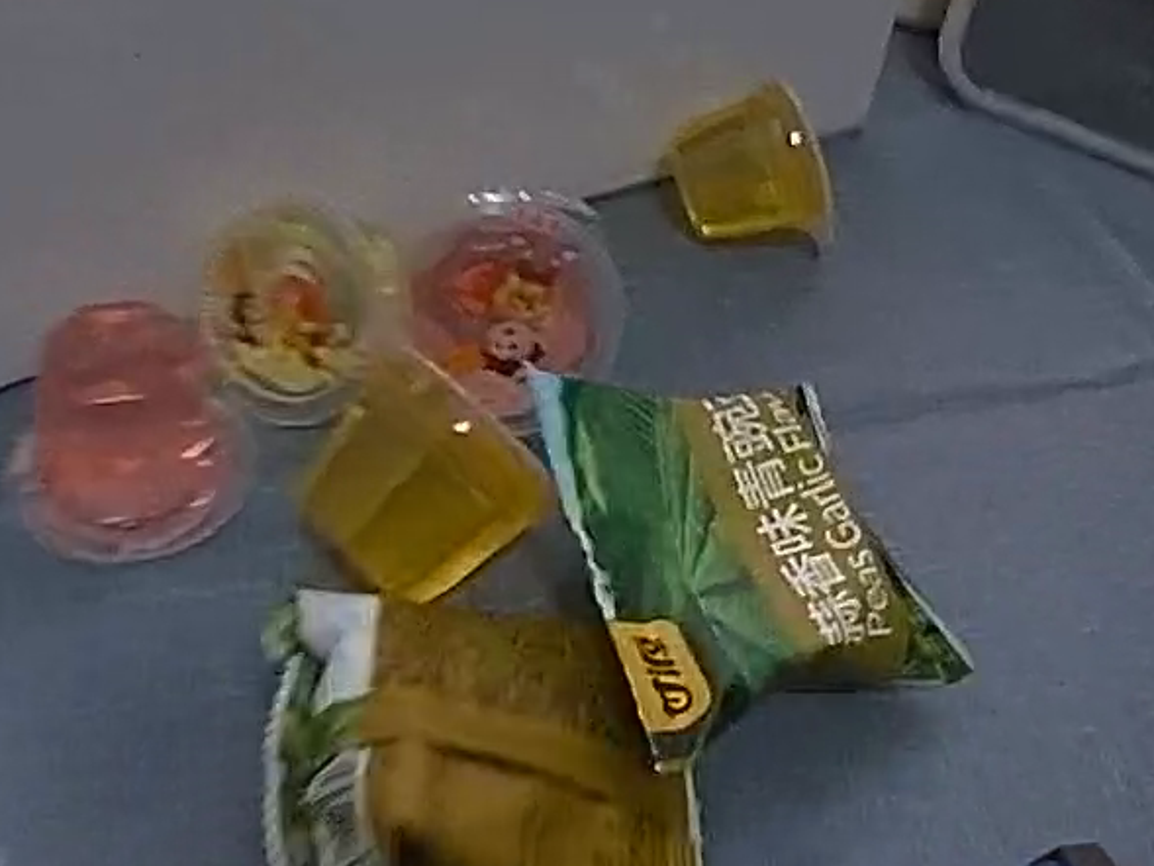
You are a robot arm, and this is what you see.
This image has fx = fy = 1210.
Point to a brown-green snack bag, then give the depth in centimetres.
Answer: 522,810, 16 cm
gripper aperture needed for the lone yellow cup (centimetres)? Roughly is fine.
Answer: 4 cm
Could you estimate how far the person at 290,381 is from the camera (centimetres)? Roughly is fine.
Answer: not in this picture
Is a green pea bag visible?
Answer: yes
